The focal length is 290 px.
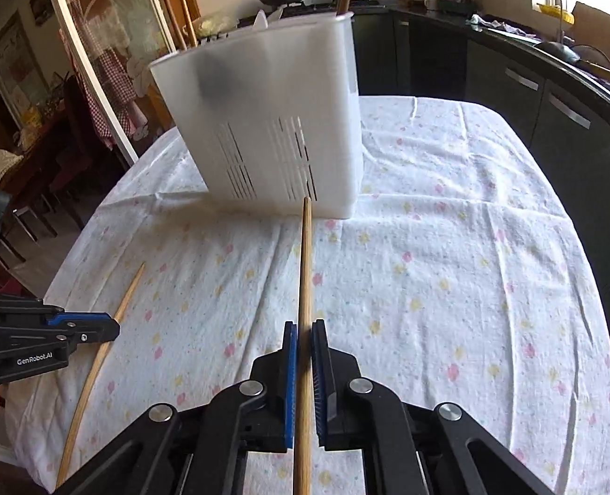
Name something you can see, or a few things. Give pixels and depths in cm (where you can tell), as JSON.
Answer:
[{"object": "white slotted utensil holder", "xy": [264, 122], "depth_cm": 18.0}, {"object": "darker wooden chopstick", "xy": [305, 272]}]

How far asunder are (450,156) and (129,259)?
0.358 meters

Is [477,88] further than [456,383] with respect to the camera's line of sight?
Yes

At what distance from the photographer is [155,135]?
1198 millimetres

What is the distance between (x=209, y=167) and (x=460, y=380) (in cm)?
24.4

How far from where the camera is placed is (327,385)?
0.077 meters

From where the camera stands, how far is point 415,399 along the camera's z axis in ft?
0.458

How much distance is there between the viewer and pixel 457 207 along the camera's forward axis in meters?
0.225

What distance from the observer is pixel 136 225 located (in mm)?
294

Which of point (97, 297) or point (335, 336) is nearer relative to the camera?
point (335, 336)

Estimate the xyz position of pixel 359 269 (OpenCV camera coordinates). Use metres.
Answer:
(0.039, 0.016, 0.205)

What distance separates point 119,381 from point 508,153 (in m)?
0.457

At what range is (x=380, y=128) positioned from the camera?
13.08 inches

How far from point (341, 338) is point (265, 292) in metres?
0.065

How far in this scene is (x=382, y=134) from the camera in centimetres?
31.9

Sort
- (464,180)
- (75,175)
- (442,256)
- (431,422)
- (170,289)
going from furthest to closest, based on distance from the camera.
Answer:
(75,175)
(464,180)
(170,289)
(442,256)
(431,422)

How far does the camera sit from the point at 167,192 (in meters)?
0.323

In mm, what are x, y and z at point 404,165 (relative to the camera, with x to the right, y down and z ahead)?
(101, -84, 273)
